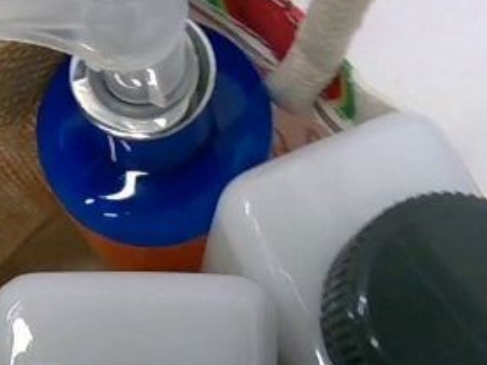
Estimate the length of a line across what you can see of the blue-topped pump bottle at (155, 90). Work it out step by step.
Actual span ≈ 5.1 cm
Opposite edges: (39, 159), (234, 44)
Span in pixels = sqrt((234 - 39)^2 + (159 - 44)^2) = 226 px
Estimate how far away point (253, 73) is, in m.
0.154
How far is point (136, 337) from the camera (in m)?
0.099
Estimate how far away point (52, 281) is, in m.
0.102
